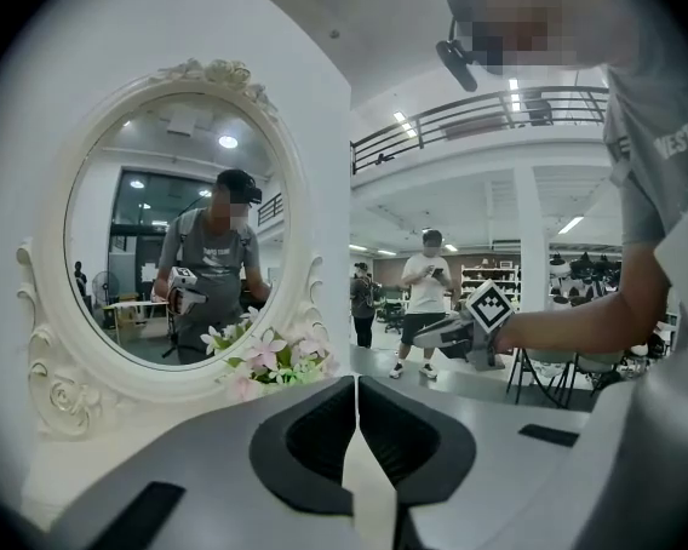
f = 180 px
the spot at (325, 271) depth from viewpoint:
52.1 cm.
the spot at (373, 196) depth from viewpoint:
269.6 cm.
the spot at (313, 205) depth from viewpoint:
47.8 cm.
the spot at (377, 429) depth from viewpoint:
7.8 cm.
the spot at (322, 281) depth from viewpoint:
51.1 cm.
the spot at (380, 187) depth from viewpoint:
258.1 cm.
